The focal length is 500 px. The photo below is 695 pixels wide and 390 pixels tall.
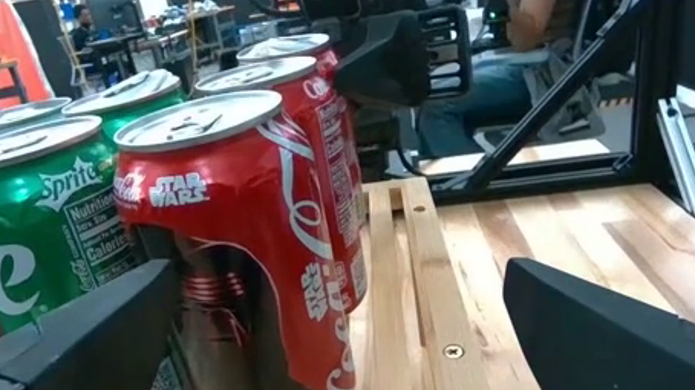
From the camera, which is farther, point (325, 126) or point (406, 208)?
point (406, 208)

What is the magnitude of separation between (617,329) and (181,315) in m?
0.116

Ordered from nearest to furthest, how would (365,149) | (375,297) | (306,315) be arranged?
(306,315) < (375,297) < (365,149)

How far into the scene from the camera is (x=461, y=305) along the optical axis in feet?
0.808

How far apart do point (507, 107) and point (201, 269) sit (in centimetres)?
176.6

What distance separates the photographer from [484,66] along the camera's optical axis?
1.790 metres

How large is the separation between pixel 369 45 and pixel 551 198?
49.1 centimetres

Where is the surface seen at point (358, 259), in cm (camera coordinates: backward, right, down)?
(-24.1, 0.5, 3.1)

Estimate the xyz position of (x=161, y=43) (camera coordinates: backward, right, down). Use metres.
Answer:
(-5.277, -2.048, -1.668)

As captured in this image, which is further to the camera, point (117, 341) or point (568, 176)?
point (568, 176)

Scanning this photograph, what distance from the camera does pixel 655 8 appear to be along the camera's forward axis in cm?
60.1

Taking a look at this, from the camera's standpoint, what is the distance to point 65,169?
0.485 ft

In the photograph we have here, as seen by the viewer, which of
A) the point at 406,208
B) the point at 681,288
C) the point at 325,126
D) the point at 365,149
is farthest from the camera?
the point at 365,149

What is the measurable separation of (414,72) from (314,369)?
0.207 meters

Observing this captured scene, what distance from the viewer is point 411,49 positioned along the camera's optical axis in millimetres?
310

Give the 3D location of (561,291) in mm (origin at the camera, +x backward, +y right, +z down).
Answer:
(-91, 38, 17)

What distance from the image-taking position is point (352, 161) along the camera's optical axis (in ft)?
0.801

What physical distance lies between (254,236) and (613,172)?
0.681 meters

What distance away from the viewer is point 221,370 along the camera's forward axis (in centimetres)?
15.3

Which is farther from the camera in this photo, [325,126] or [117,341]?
[325,126]

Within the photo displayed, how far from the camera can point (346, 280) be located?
0.228 meters

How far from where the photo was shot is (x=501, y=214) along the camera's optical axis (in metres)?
0.678

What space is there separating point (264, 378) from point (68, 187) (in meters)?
0.086
